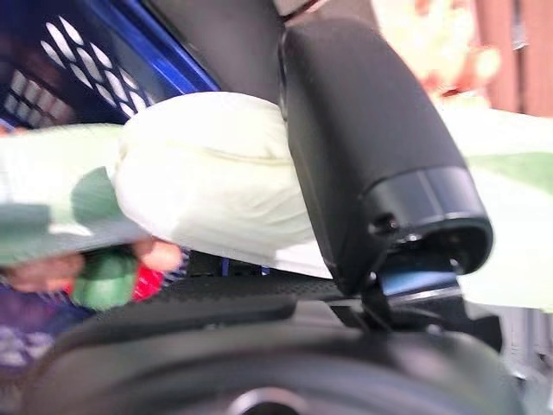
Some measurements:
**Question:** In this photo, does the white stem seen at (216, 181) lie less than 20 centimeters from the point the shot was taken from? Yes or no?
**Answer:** Yes

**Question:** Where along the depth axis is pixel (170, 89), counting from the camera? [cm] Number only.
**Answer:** 26.9

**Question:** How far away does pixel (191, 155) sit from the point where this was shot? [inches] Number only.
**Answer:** 3.9

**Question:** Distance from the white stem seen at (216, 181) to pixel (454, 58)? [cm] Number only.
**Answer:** 45.7

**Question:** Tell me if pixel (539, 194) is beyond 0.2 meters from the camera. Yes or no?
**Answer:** No

